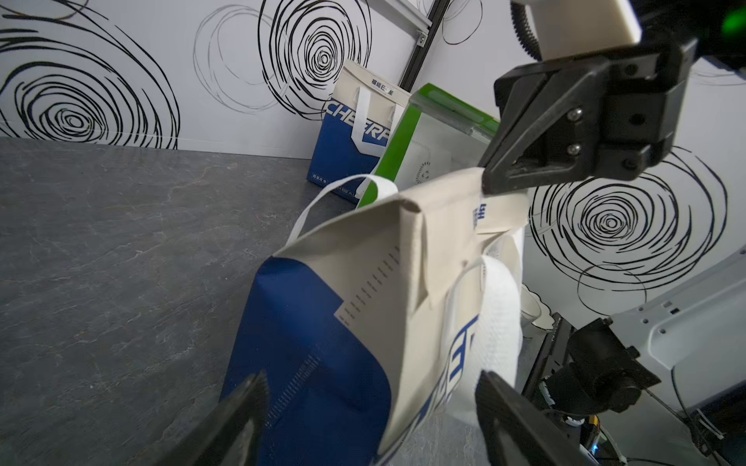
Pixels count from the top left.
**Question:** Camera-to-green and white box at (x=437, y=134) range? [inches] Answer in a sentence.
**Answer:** Measured from the camera, the green and white box at (x=437, y=134) is 11.5 in away.

